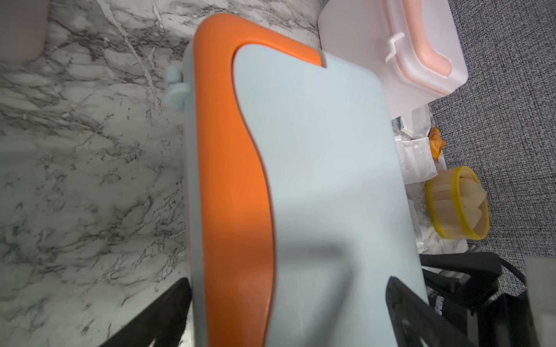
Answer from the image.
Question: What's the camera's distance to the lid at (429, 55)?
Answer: ~234 mm

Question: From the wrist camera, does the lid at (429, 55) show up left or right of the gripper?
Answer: Right

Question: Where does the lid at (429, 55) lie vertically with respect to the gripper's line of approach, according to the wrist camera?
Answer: Up by 105 mm

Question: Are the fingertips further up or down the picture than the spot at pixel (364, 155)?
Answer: Down

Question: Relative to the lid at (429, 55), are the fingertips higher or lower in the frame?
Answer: Lower

